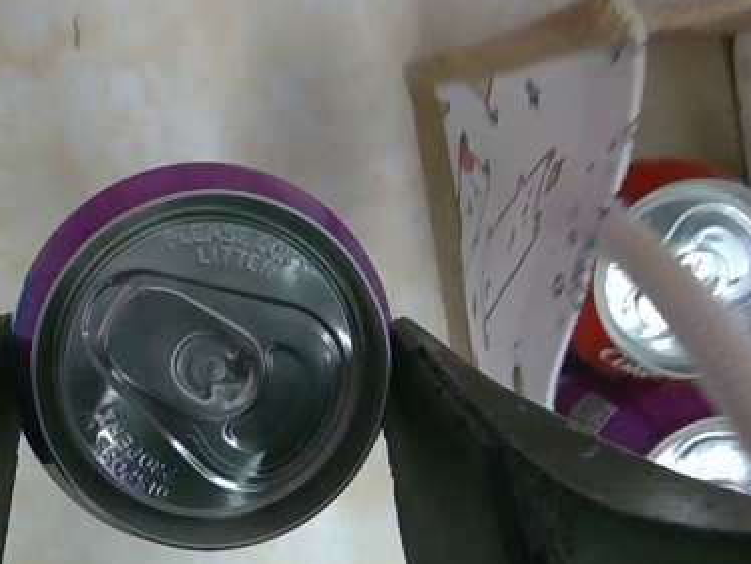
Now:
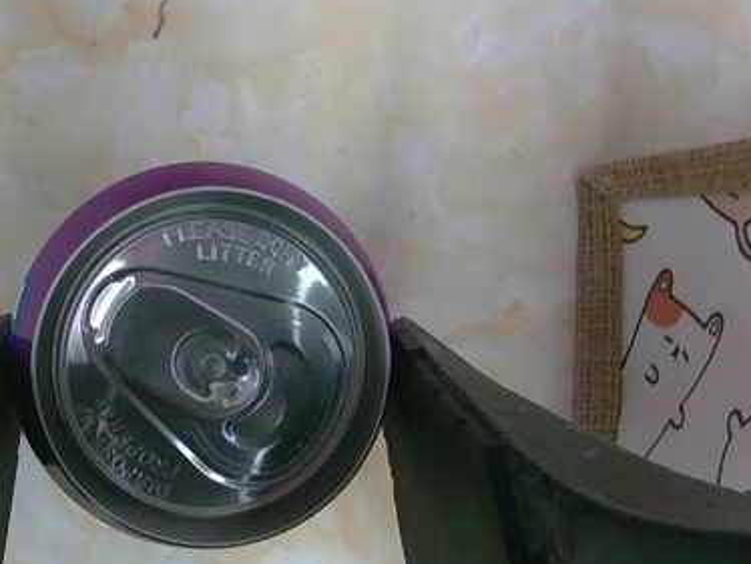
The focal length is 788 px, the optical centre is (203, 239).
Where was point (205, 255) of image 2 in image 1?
moved
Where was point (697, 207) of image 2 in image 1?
[466, 88]
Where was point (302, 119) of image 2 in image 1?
[195, 80]
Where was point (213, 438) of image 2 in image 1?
moved
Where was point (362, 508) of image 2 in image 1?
hidden
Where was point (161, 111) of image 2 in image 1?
[94, 100]
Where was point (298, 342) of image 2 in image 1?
moved
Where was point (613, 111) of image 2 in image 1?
[423, 16]
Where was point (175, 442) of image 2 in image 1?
moved
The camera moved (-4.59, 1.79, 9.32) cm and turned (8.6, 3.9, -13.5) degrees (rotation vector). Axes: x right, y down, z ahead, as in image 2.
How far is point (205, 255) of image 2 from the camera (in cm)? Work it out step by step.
In image 1: it moved, so can't triangulate
Depth ≈ 12.3 cm
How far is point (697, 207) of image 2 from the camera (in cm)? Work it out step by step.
In image 1: (466, 88)
Lens distortion: small
Corrected for the turn = (466, 88) rotated by (-8.6, -3.9, 13.5) degrees = (419, 266)
Parallax in x = 419 − 697 = -278 px
Pixels from centre = 419 − 203 = 216 px
Depth = (focal length × move right − pixels from centre × move ahead) ÷ parallax = (788 × (-4.59) − 216 × 9.32) ÷ (-278) = (-3616.92 − 2013.12) ÷ (-278) = -5630.04 ÷ (-278) = 20.3 cm
